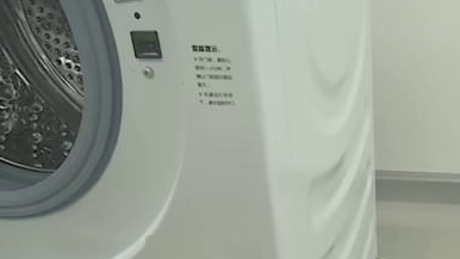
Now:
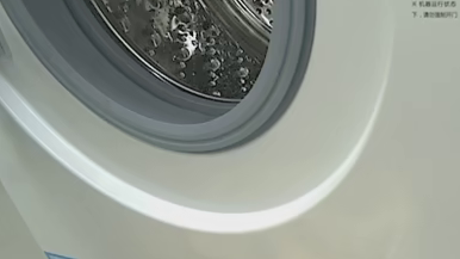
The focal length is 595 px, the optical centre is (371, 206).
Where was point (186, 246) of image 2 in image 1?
out of view
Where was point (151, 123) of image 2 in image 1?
out of view
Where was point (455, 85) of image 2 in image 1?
[238, 157]
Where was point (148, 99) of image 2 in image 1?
out of view
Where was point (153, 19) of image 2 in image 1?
out of view
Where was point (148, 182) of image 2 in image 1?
out of view
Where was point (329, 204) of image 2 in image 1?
out of view
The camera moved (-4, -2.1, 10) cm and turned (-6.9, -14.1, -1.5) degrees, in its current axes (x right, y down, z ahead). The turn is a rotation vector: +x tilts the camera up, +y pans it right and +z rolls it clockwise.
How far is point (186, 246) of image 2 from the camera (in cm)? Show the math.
Match in image 1: out of view, so can't triangulate
Depth by eye: about 60.5 cm
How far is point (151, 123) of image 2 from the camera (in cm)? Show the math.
Match in image 1: out of view, so can't triangulate
Depth by eye: about 55.0 cm
